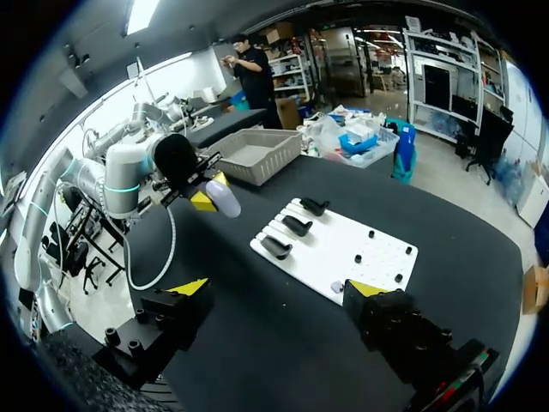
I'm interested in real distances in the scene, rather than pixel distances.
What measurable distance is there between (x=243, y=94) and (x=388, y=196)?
3.388 meters

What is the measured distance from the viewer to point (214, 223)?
0.455m

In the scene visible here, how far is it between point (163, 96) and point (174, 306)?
3727 millimetres

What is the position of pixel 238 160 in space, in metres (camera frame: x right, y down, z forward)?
(-0.159, -0.224, 0.696)

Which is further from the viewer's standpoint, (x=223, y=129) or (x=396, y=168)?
(x=223, y=129)

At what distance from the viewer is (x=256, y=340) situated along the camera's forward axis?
9.30 inches

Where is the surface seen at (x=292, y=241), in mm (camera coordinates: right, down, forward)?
(28, 51, 348)

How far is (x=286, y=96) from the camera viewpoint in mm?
3506

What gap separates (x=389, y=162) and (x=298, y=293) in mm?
776

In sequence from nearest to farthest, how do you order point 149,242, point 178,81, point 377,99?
1. point 149,242
2. point 178,81
3. point 377,99

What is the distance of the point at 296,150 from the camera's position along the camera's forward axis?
58.2 cm

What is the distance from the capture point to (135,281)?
1.211ft

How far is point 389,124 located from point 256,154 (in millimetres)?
1089

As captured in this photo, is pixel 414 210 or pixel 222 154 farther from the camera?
pixel 222 154

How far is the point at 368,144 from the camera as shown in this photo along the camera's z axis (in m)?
0.717

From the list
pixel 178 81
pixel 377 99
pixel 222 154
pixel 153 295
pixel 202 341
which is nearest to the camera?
pixel 153 295

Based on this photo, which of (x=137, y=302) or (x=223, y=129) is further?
(x=223, y=129)

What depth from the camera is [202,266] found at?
36.5cm

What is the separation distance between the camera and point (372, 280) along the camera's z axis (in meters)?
0.252

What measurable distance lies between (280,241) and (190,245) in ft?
0.803

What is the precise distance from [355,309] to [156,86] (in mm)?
4736

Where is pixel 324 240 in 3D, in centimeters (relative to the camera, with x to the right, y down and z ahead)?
(8.7, 4.8, 33.1)

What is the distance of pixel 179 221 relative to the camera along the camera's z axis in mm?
501
